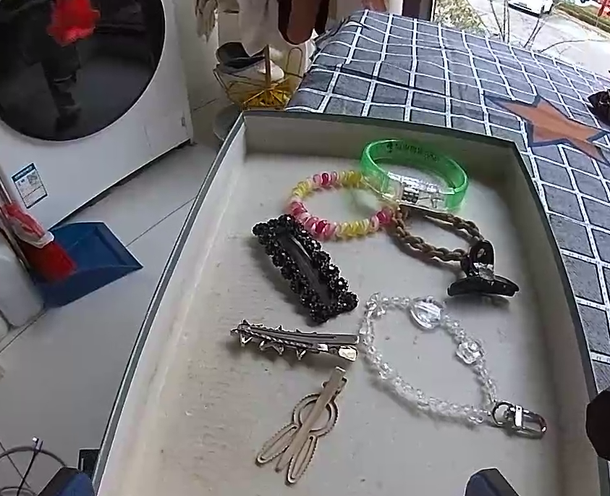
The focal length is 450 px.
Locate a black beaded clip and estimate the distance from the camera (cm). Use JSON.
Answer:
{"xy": [305, 268], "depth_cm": 24.7}

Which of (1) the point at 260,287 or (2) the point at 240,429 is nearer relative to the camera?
(2) the point at 240,429

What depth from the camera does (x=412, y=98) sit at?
438mm

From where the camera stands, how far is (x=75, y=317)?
921mm

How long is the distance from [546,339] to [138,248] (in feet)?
3.36

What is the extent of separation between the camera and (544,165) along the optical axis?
36.2 centimetres

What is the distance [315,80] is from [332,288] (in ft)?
0.94

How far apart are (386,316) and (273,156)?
0.17 m

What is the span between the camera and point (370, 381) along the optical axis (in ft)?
0.67

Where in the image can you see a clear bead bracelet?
(427, 366)

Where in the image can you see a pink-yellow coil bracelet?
(333, 205)

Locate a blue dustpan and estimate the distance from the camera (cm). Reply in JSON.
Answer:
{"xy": [90, 261], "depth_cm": 98.3}

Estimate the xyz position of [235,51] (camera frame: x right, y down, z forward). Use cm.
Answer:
(-19.8, -60.8, 126.4)

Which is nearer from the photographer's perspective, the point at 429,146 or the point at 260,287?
the point at 260,287

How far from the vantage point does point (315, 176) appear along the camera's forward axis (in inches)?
12.02

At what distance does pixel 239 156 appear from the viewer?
32.6 centimetres

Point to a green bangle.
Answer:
(414, 172)

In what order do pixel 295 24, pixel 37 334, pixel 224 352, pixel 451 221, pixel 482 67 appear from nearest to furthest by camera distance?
pixel 224 352, pixel 451 221, pixel 482 67, pixel 37 334, pixel 295 24

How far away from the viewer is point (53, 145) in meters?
0.98

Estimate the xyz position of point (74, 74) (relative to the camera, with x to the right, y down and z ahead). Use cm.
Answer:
(-53.6, -44.7, 92.3)

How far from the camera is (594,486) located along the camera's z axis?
0.468 ft

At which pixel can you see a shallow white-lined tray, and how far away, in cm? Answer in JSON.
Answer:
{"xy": [159, 486], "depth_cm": 16.7}

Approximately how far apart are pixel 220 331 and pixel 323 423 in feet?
0.24
